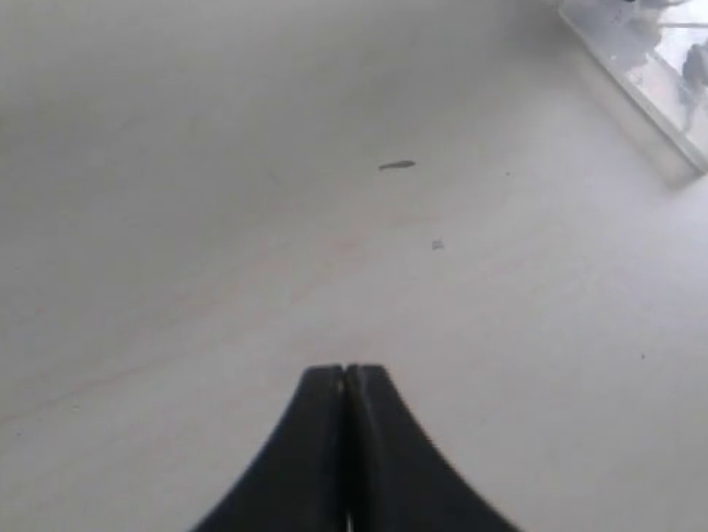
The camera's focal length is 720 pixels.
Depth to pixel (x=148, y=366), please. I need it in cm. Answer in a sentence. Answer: The z-distance from the camera to pixel (x=148, y=366) is 21.3 cm.
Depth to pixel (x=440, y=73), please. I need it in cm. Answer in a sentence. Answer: The z-distance from the camera to pixel (x=440, y=73) is 28.1 cm.
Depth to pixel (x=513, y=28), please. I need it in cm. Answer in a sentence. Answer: The z-distance from the camera to pixel (x=513, y=28) is 30.0 cm.
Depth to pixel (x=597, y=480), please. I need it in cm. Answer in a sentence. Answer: The z-distance from the camera to pixel (x=597, y=480) is 23.8 cm.
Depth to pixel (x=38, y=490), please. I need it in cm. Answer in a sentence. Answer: The z-distance from the camera to pixel (x=38, y=490) is 19.5 cm.
